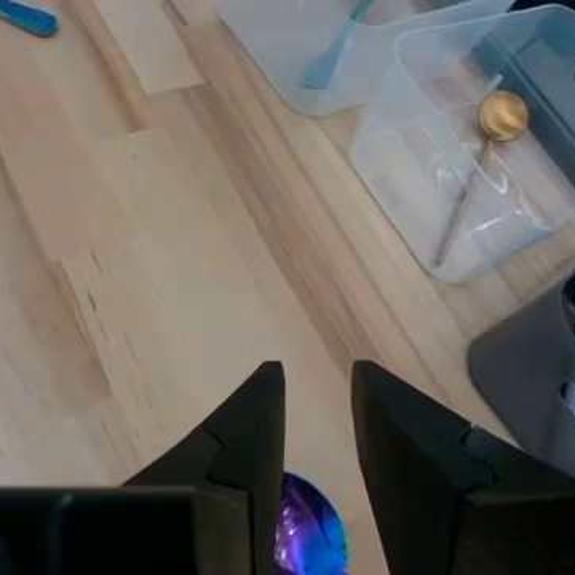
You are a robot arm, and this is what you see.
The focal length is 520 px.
Q: How far is the purple bowl near (305, 527) from the end effector fingertips? Report lengths in m. A rough figure will do. Number only.
A: 0.13
Q: What lateral and vertical jog brings the TCP onto the line toward the gold spoon near (502, 117)? Report lengths in m. A rough figure will do.
A: 0.16 to the right, 0.04 up
Q: How far should the end effector advance along its axis to be level with the gold spoon near (502, 117)? Report lengths in m. A rough figure will do. Number only.
A: 0.32
